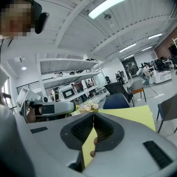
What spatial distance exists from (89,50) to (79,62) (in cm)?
177.1

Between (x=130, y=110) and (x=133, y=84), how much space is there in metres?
1.122

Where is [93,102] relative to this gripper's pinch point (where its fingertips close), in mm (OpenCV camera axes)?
(46, 100, 449)

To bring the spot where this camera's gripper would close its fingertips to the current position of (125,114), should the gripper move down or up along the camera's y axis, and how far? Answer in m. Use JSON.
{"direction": "down", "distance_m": 0.184}

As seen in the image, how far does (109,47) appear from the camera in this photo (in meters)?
2.617

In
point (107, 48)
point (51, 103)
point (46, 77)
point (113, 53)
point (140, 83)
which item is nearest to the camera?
point (51, 103)

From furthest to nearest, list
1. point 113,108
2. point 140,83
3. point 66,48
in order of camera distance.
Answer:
point 66,48, point 140,83, point 113,108

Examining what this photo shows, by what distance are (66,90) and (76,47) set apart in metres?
2.130

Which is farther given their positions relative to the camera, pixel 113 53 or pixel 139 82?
pixel 113 53

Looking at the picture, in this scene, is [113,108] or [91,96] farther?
[91,96]

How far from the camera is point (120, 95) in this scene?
72.8cm

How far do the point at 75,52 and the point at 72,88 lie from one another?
5.885 ft

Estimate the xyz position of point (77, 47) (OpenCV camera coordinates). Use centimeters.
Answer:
(-52.8, -188.7, 203.4)

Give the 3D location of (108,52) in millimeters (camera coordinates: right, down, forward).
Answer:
(1415, -2688, 3255)

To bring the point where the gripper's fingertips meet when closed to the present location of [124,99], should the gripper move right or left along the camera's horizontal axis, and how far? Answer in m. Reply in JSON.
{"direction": "right", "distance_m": 0.526}

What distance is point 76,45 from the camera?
6.030 feet

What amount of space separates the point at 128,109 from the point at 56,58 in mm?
1429

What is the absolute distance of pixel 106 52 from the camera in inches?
122.50

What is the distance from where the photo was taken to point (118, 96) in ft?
2.459

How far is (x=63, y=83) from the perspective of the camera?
1.429 m

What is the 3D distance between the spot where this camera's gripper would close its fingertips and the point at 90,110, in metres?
0.440

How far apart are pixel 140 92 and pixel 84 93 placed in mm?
1881

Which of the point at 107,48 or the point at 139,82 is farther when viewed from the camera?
the point at 107,48

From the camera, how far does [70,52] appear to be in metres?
1.844

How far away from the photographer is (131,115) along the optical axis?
0.315m

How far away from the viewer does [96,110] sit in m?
0.578

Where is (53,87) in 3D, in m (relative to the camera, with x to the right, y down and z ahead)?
(-0.949, -0.018, 1.275)
